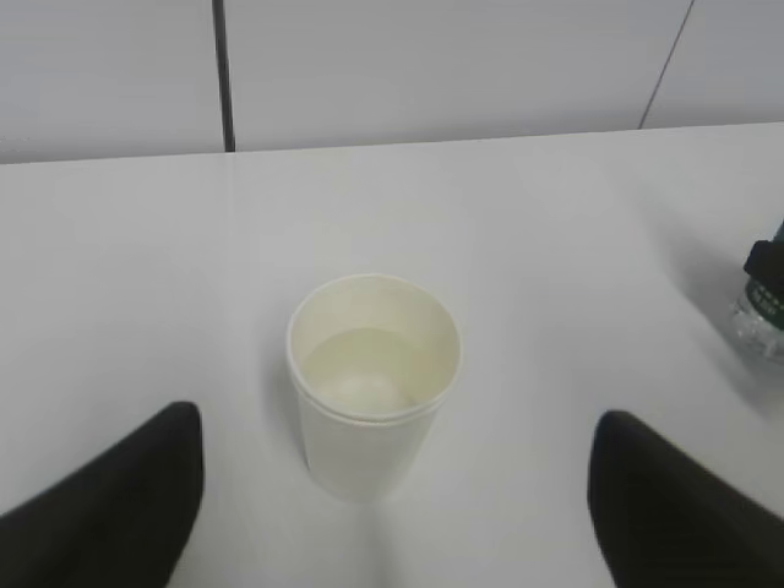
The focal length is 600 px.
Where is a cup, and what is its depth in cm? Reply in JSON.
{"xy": [371, 342], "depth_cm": 28.3}
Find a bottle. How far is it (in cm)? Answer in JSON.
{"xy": [757, 311], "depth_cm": 35.9}
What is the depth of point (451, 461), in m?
0.29
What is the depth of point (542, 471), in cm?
29.1
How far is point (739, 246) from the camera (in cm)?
44.5
